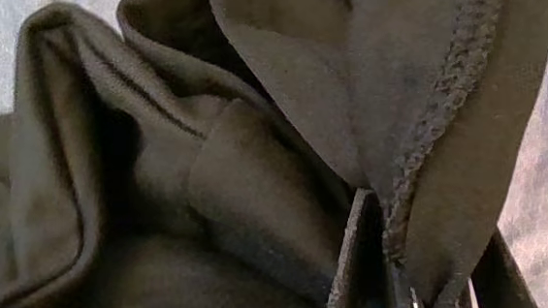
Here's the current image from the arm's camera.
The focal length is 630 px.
lens-to-spot at (216,173) distance: 141 mm.
depth to the spot at (306,69): 141 mm.
estimated depth of the spot at (538,162): 343 mm.
the spot at (244,178) camera depth: 139 mm.
range to the spot at (134,70): 146 mm.
